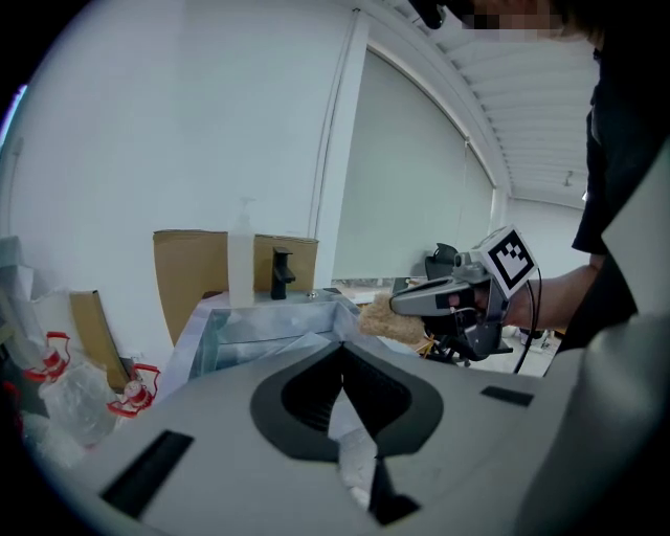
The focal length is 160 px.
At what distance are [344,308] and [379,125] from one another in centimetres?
116.2

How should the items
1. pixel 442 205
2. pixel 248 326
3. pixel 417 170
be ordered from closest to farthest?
pixel 248 326 < pixel 417 170 < pixel 442 205

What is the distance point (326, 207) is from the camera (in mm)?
625

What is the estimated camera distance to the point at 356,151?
2.670 ft

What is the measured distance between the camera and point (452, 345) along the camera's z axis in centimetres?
102.3

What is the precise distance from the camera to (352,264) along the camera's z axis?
39.52 inches

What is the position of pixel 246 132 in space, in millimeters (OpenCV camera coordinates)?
(-335, -490, 427)

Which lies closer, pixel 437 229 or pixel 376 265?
pixel 376 265

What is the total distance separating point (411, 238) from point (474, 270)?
1185 mm

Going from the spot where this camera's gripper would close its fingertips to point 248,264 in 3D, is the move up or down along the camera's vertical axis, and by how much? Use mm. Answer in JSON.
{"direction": "up", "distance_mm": 57}

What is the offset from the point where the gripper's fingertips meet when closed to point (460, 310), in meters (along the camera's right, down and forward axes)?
(0.142, 0.002, 0.052)

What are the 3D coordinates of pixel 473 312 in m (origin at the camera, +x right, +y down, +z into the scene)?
(0.171, 0.059, 0.159)

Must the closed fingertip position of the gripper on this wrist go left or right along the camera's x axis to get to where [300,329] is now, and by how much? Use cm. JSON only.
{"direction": "left", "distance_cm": 13.9}

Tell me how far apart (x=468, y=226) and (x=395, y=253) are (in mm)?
1598

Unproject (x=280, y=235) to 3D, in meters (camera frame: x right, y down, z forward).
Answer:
(-0.224, -0.119, 0.584)

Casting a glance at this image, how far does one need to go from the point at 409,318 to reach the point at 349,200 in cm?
81.9

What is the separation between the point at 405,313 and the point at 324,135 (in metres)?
0.727

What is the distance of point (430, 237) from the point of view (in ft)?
4.473

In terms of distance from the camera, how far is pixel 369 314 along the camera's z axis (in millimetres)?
219

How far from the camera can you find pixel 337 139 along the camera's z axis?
0.567 metres

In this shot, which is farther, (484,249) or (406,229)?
(406,229)

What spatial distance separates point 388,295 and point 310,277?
473 mm

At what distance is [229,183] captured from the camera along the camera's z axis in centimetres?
45.5

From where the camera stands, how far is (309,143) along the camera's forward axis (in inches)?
21.42

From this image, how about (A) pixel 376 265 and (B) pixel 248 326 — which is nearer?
(B) pixel 248 326

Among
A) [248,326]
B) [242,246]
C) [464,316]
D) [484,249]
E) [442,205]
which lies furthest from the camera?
[442,205]

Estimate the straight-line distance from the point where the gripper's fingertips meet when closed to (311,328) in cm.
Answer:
48.1
